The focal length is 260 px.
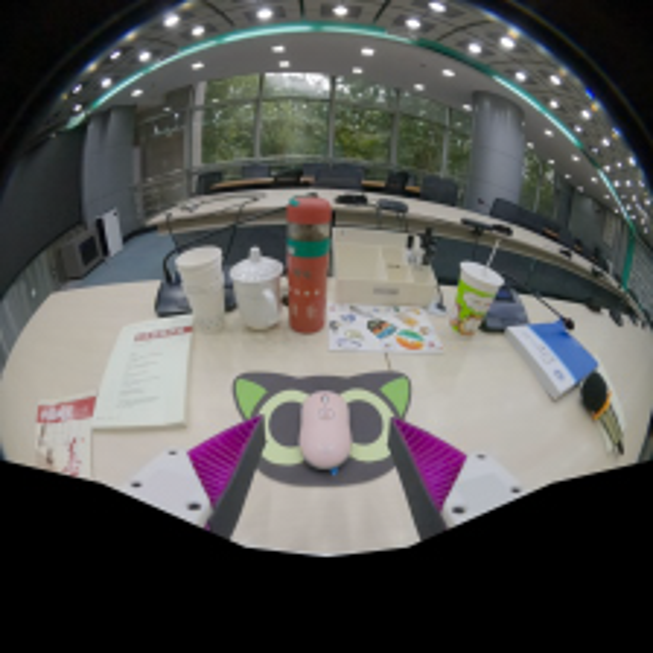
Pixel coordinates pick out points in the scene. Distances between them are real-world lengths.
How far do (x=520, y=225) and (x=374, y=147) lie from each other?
3154 mm

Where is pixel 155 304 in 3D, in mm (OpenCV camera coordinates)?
(-376, -46, 468)

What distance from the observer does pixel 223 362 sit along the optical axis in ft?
1.23

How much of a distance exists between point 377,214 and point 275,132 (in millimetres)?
3950

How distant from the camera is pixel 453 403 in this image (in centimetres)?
33.2

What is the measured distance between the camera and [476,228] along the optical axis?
144.7 centimetres

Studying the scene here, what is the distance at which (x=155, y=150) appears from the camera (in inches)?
123.59

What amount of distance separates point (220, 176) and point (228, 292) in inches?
175.17

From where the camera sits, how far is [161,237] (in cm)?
341.1

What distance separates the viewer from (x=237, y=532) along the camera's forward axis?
18.0 centimetres

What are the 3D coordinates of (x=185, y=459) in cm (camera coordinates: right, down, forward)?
(-6.3, 5.9, 8.8)

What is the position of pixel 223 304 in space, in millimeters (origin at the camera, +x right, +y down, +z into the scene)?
(-182, -37, 421)

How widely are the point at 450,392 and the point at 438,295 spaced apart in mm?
308

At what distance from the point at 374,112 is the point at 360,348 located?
211.01 inches

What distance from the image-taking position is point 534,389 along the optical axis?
345mm

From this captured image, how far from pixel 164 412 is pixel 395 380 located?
0.33m

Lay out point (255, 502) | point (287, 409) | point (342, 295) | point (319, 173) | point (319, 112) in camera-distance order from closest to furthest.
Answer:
point (255, 502) < point (287, 409) < point (342, 295) < point (319, 173) < point (319, 112)

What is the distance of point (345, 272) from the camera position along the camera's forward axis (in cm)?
53.7

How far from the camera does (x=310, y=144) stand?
393.7cm

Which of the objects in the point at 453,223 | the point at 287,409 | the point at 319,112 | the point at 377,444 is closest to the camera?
the point at 377,444

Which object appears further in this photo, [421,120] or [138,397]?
[421,120]

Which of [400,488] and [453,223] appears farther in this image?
[453,223]

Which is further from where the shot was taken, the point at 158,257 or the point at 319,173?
the point at 158,257
